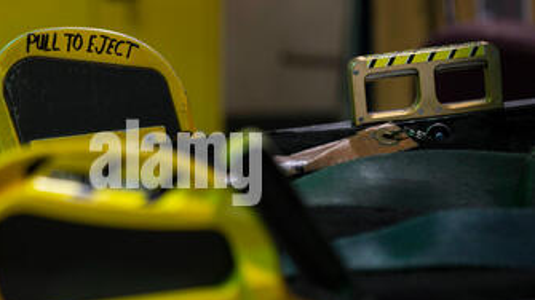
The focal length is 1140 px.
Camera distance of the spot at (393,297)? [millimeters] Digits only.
678
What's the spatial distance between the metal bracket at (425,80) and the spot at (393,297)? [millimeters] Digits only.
328
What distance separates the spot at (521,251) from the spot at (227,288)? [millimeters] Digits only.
204
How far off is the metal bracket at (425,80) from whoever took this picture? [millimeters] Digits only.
955
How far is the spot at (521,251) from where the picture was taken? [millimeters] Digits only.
729
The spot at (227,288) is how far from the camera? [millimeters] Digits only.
661
